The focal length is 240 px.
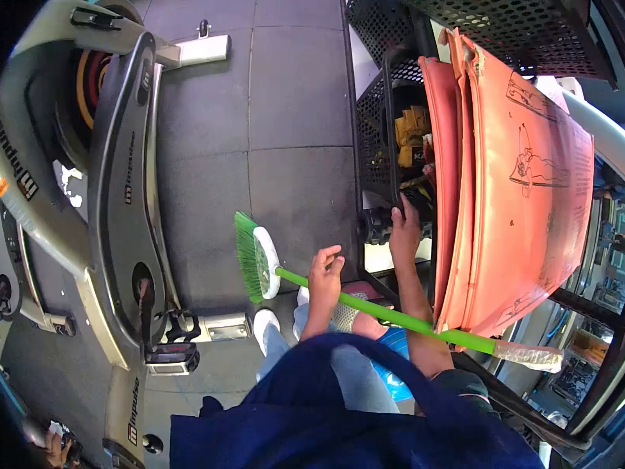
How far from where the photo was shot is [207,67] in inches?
24.77

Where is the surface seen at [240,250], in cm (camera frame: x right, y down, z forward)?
(-24.0, 5.4, 78.2)

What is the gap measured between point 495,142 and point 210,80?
83.8 cm

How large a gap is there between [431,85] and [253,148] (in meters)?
0.611

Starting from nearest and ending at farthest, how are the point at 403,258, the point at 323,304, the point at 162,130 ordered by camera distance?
the point at 323,304 → the point at 403,258 → the point at 162,130

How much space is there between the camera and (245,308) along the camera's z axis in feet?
2.733

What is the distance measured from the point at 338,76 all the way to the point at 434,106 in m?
0.621

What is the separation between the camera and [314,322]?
0.383 meters

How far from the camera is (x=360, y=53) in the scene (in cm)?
66.3

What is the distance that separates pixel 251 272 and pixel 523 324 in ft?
5.139

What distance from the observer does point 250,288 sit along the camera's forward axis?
80.2cm

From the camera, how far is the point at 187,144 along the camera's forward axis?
69.8 cm

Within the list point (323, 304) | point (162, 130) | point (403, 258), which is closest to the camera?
point (323, 304)

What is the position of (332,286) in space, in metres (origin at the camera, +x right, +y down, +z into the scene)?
(0.034, 0.090, 0.408)

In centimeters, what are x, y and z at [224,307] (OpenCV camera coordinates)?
(-32.4, 26.4, 81.1)

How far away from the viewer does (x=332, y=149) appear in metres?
0.805

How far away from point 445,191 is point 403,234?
0.181 meters

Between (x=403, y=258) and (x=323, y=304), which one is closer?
(x=323, y=304)

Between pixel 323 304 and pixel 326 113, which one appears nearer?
pixel 323 304

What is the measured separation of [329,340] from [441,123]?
1.053ft

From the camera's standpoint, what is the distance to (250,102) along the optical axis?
70.7 cm

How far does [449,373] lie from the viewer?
28.5 centimetres
